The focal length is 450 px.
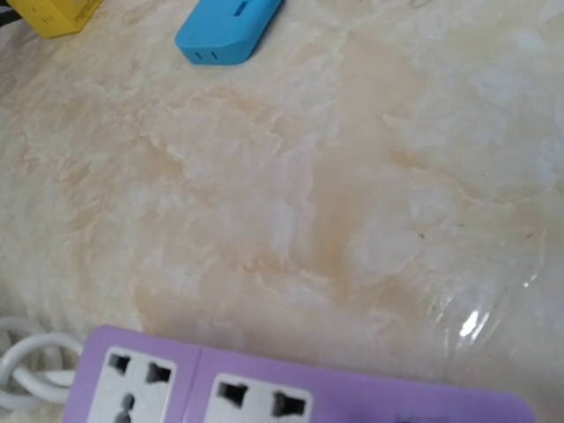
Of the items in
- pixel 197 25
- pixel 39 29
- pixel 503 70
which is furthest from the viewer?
pixel 39 29

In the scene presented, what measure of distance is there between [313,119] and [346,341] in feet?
0.349

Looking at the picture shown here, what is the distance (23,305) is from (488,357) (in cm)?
23.9

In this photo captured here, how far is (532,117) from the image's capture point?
16.7cm

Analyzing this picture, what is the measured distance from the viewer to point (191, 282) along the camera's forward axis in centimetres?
19.7

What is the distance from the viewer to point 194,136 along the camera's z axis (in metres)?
0.241

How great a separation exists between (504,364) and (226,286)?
4.42 inches

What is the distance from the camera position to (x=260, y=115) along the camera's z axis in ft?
0.746

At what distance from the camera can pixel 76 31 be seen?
373 mm

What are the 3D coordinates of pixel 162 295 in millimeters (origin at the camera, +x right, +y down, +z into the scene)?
(-53, 38, 200)

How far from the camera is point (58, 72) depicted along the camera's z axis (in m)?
0.353

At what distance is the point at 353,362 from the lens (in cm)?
15.3

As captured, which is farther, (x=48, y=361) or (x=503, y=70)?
(x=48, y=361)

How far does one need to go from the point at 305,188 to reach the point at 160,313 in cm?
8.5

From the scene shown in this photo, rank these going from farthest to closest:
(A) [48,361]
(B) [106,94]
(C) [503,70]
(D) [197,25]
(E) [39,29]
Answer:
1. (E) [39,29]
2. (B) [106,94]
3. (D) [197,25]
4. (A) [48,361]
5. (C) [503,70]

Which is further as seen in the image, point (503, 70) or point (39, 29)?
point (39, 29)

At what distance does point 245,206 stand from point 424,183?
0.080 meters

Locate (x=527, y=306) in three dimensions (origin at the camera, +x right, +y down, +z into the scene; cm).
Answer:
(8.4, 3.2, 13.8)

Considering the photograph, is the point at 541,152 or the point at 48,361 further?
the point at 48,361

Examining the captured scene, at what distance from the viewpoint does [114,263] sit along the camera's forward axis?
22.1 centimetres

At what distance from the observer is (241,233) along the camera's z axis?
0.651 ft

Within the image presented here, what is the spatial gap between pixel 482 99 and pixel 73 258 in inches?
8.74

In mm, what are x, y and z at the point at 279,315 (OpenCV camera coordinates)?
(1, 41, 173)
